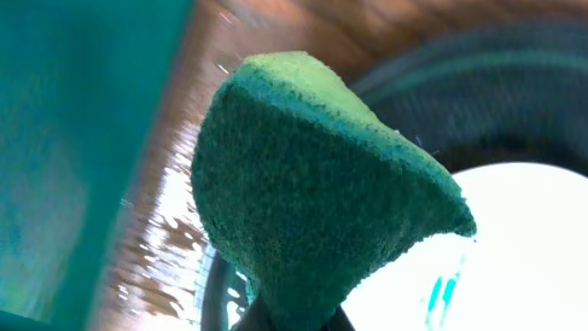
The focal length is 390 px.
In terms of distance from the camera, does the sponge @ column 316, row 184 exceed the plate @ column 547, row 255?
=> No
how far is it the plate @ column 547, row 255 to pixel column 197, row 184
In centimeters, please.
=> Pixel column 197, row 184 lies at a distance from the plate @ column 547, row 255 of about 24.2 centimeters.
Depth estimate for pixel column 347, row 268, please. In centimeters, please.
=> Along the camera's viewing axis, pixel column 347, row 268 is 7.7 centimeters out.
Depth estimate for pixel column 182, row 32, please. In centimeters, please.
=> Seen from the camera, pixel column 182, row 32 lies at a depth of 19.9 centimeters.
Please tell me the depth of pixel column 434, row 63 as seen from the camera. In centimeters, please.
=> In camera coordinates, pixel column 434, row 63 has a depth of 20.5 centimeters.
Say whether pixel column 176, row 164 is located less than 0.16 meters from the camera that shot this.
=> No
